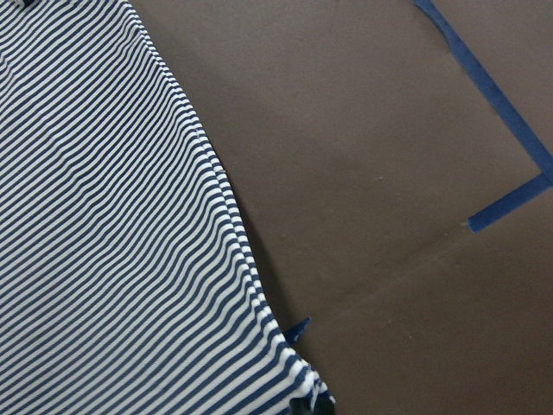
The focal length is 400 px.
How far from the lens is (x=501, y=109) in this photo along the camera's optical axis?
25.0cm

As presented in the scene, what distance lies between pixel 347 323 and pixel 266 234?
7.8 cm

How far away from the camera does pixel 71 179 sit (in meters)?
0.29

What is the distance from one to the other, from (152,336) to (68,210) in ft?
0.38

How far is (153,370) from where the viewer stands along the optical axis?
22.7 centimetres

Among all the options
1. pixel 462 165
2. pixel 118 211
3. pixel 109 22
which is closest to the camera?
pixel 462 165

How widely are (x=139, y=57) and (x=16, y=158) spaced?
4.82 inches

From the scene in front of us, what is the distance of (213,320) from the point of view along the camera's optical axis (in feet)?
0.71

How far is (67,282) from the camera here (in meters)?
0.27

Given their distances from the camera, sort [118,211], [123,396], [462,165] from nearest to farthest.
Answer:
1. [123,396]
2. [462,165]
3. [118,211]

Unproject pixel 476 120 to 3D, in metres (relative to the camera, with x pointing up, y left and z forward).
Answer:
(0.054, -0.126, 0.252)

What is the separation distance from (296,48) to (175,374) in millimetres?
223

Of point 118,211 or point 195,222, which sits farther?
point 118,211

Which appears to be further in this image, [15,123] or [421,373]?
[15,123]

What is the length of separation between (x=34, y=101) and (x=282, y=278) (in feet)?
0.78

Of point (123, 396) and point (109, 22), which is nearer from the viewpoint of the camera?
point (123, 396)

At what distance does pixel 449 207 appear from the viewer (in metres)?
0.25

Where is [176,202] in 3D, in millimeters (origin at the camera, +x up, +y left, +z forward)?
(2, 65, 257)

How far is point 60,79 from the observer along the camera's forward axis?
0.31 m

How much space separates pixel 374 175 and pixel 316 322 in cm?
10.3

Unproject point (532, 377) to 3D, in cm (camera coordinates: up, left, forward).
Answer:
(-10.1, -15.0, 23.3)

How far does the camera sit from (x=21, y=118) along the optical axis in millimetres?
311

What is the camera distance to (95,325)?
0.843 ft
